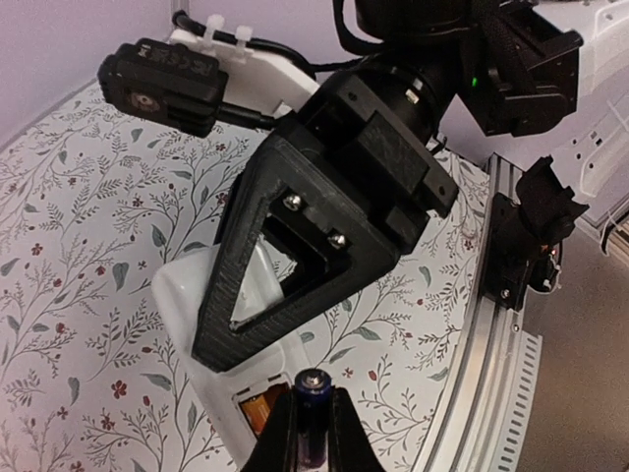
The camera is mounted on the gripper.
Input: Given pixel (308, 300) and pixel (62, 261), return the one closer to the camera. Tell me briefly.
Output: Pixel (308, 300) is closer to the camera.
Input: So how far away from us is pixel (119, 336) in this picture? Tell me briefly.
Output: It's roughly 28cm from the lens.
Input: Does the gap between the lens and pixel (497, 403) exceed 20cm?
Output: yes
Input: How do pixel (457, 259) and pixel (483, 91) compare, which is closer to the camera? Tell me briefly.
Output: Pixel (483, 91) is closer to the camera.
